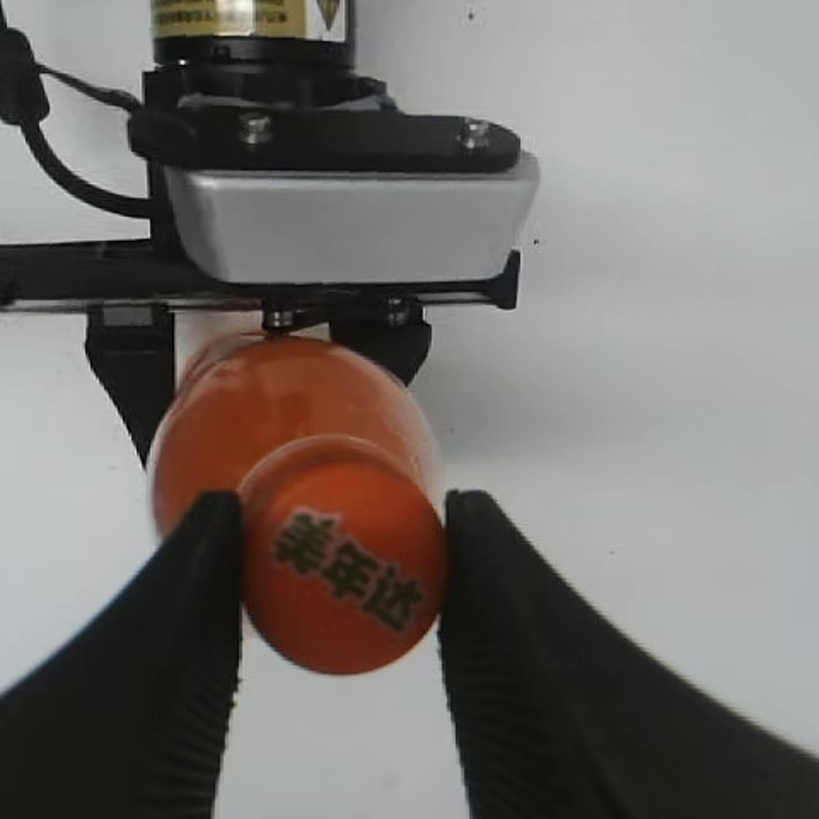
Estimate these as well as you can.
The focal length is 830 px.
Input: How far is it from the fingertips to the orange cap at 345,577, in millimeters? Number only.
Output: 14
